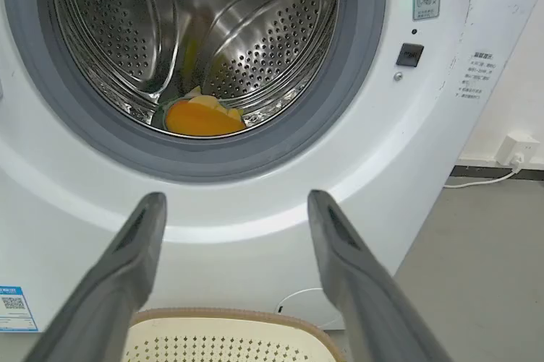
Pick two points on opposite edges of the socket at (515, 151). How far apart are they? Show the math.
Real size ≈ 10.4 cm
Opposite edges: (509, 165), (525, 134)
Size in the image = √((525 - 509)² + (165 - 134)²) = 35 px
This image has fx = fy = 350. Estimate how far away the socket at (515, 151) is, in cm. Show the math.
Distance from the camera = focal length × real size / size in the image = 350 × 10.4 / 35 = 104.0 cm
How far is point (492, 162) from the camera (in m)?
1.083
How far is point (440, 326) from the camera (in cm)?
65.9
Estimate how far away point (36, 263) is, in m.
0.444
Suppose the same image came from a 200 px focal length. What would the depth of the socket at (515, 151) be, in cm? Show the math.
Distance from the camera = focal length × real size / size in the image = 200 × 10.4 / 35 = 59.4 cm
